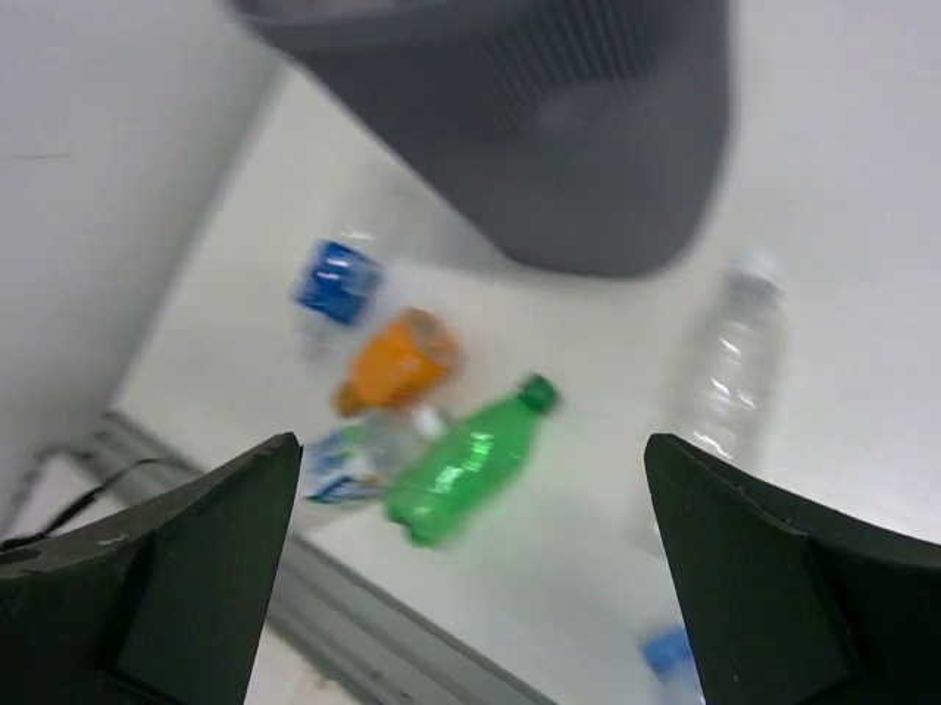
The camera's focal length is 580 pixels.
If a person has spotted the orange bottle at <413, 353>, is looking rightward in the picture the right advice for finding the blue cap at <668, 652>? Yes.
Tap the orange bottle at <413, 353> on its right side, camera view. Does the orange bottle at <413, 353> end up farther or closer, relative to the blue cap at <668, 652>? Farther.
